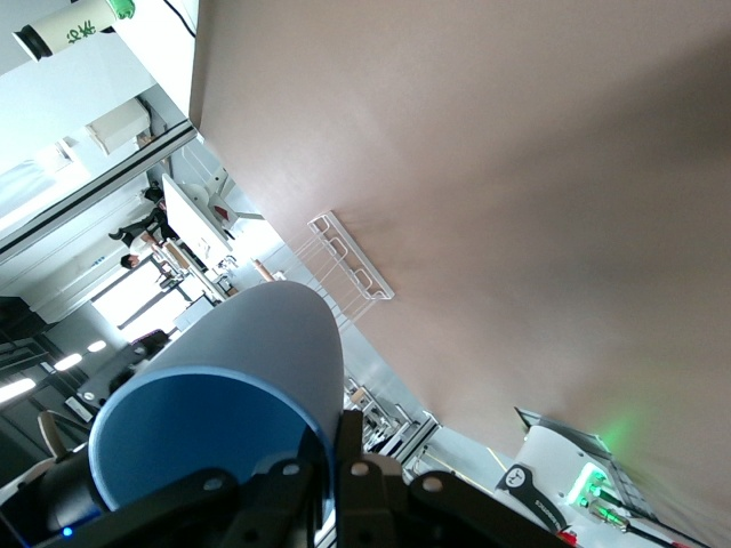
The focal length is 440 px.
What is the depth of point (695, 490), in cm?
62.0
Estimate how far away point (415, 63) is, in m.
0.46
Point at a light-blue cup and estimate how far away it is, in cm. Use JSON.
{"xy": [230, 399], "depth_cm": 20.4}
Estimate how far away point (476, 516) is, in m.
0.10
